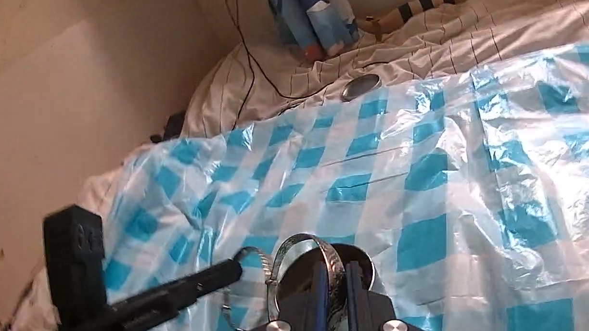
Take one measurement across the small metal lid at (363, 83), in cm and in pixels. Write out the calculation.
Physical size: about 10.2 cm
Edges: (341, 95), (379, 76)
Size in the image = sqrt((379 - 341)^2 + (95 - 76)^2) = 42 px
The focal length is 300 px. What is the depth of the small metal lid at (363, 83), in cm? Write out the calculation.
Distance = focal length * physical size / size in the image = 300 * 10.2 / 42 = 72.9 cm
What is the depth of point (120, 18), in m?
0.679
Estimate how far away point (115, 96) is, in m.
0.707
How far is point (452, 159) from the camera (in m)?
0.355
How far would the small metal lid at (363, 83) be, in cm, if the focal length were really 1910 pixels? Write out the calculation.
Distance = focal length * physical size / size in the image = 1910 * 10.2 / 42 = 463.9 cm
